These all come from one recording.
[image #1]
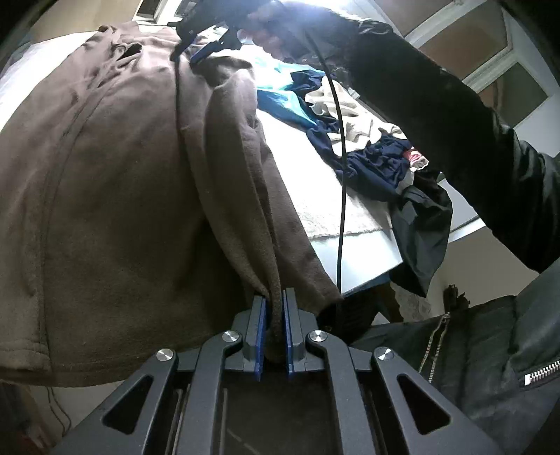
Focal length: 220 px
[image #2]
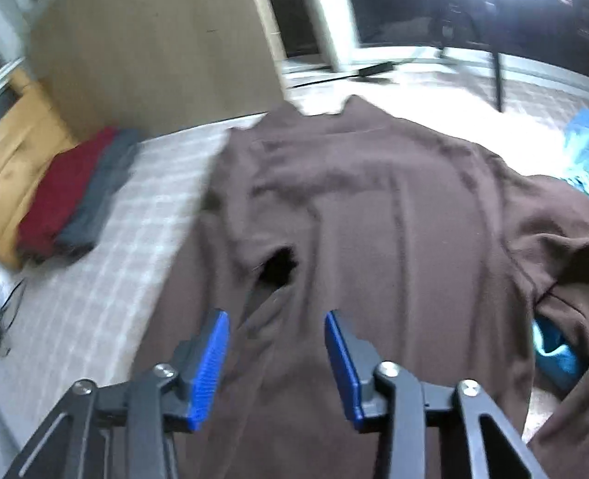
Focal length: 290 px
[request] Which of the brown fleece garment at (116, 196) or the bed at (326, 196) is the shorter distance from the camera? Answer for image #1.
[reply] the brown fleece garment
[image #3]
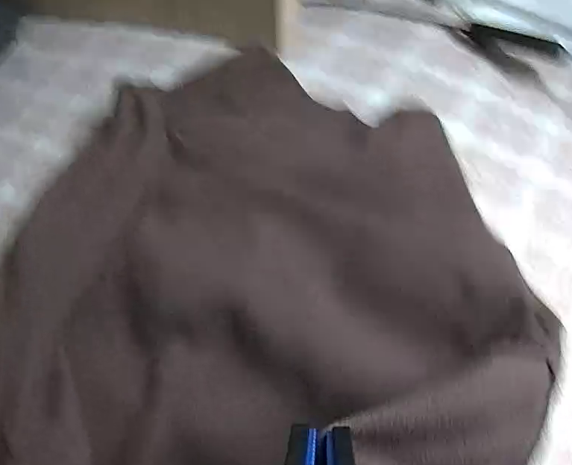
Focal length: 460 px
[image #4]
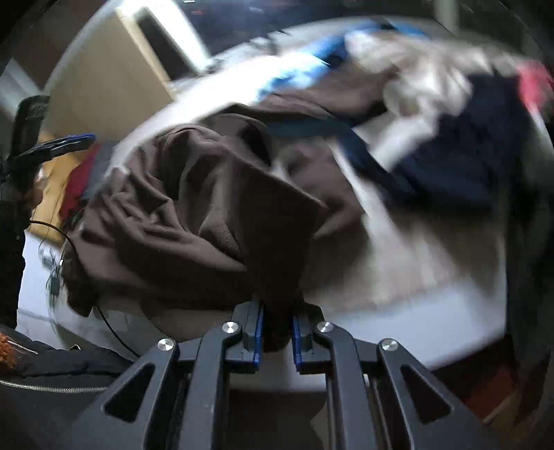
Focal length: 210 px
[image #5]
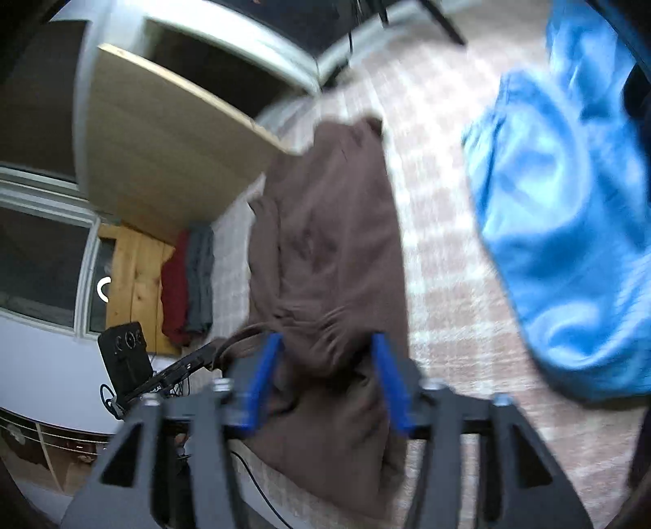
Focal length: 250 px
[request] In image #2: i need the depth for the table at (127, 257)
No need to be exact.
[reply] 12in
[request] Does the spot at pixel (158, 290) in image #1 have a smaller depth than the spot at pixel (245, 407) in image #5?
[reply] no
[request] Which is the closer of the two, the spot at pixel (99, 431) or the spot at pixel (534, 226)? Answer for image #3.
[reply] the spot at pixel (99, 431)
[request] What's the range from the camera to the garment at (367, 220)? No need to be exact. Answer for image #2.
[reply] 9in
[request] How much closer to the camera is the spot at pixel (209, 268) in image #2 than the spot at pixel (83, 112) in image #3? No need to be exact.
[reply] 3in
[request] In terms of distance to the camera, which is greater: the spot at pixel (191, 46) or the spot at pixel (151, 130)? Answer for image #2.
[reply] the spot at pixel (151, 130)
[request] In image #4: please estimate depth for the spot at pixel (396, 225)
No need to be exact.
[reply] 8in
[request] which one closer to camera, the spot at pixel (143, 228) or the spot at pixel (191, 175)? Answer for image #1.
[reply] the spot at pixel (143, 228)
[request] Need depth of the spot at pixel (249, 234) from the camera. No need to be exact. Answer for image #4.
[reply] 3in
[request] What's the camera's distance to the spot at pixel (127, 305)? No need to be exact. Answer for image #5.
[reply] 24in
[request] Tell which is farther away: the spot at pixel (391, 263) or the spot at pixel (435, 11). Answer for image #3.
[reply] the spot at pixel (435, 11)
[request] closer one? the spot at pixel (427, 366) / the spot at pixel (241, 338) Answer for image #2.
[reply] the spot at pixel (427, 366)
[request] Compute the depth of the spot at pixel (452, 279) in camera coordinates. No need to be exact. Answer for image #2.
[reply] 7in
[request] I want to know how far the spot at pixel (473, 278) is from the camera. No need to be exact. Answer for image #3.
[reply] 7in
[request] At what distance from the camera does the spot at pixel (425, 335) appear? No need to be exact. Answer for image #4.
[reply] 6in
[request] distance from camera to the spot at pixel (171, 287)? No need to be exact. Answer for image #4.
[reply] 7in
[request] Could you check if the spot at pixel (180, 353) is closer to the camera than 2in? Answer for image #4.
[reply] no
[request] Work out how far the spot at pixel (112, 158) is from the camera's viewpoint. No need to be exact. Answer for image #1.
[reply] 5in
